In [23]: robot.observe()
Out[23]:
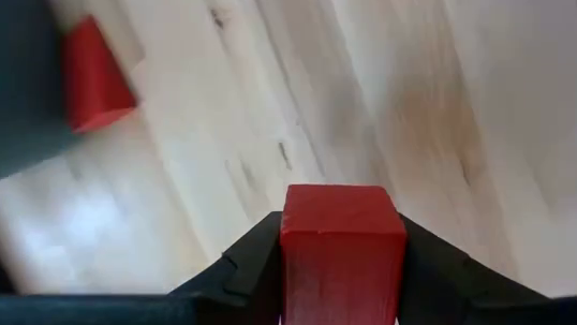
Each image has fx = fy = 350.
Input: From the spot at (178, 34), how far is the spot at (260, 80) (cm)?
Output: 5.2 cm
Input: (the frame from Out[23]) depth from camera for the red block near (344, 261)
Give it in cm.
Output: 7.9 cm
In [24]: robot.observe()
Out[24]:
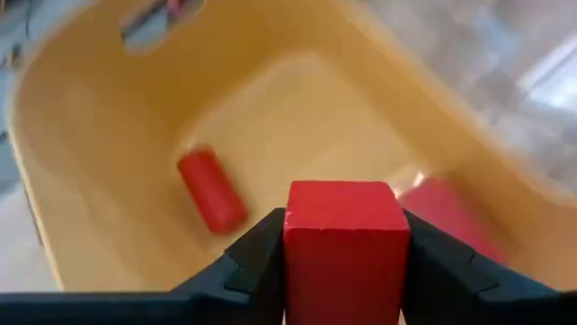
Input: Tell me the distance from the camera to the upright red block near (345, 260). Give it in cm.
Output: 7.9 cm
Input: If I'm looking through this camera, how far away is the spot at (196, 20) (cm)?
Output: 21.8 cm
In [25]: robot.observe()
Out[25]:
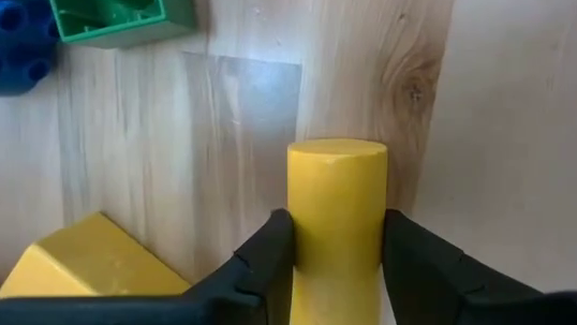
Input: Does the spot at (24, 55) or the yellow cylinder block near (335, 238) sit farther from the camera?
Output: the spot at (24, 55)
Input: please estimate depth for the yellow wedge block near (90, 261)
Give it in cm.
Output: 10.8 cm
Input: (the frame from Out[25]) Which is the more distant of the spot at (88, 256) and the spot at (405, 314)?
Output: the spot at (88, 256)
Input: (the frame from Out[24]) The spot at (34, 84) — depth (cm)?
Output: 19.2 cm
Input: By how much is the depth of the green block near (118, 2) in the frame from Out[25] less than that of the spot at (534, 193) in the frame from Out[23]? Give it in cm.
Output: 4.8 cm
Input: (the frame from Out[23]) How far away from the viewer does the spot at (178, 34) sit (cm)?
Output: 18.4 cm
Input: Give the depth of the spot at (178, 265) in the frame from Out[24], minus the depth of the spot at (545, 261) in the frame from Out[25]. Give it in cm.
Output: 11.1 cm
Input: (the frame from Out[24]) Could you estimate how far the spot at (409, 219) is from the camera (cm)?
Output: 9.2 cm
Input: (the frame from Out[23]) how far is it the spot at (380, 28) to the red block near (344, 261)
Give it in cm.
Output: 10.7 cm
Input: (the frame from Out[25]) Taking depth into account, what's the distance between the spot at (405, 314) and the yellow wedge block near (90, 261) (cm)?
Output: 9.3 cm
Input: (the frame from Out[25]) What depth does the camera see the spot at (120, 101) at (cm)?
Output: 11.8 cm
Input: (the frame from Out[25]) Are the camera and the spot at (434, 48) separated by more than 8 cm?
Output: yep
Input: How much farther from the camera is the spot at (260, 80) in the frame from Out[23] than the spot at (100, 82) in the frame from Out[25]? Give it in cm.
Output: 5.6 cm
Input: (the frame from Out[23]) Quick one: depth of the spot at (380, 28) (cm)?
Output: 14.6 cm
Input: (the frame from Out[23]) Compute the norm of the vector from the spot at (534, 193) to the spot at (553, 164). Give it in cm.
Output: 1.4 cm
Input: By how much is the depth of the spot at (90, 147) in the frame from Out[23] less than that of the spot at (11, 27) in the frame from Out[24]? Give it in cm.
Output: 162.3 cm
